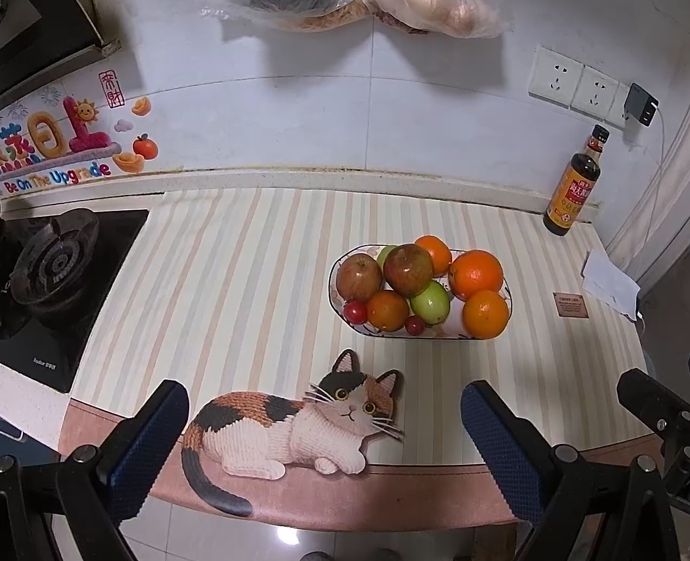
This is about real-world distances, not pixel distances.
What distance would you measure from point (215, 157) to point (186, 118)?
0.327 feet

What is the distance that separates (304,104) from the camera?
486 mm

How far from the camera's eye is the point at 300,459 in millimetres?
349

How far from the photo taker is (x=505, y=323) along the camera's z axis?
392 millimetres

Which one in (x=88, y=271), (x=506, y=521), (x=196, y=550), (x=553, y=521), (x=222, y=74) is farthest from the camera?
(x=196, y=550)

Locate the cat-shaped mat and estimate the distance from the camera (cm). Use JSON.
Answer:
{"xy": [299, 421], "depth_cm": 37.7}

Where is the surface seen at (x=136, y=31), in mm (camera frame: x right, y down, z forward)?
(-324, -405, 341)

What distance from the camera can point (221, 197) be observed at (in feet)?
1.99

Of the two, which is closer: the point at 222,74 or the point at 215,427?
the point at 215,427

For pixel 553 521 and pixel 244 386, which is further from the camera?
pixel 244 386

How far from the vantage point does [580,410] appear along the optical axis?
1.238ft

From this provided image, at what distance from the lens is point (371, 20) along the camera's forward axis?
14.32 inches

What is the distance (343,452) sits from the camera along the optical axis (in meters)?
0.36

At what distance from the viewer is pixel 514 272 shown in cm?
52.1

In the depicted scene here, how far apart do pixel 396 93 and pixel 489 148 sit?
0.648 ft

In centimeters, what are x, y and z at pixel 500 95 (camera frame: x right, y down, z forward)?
(25.8, -29.8, 44.0)

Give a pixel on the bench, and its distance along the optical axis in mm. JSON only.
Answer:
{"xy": [223, 296], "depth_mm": 478}

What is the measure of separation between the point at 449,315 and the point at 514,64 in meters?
0.41

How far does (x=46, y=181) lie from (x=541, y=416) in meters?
1.17

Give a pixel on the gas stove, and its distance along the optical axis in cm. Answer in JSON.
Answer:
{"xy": [49, 263], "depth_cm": 48.0}
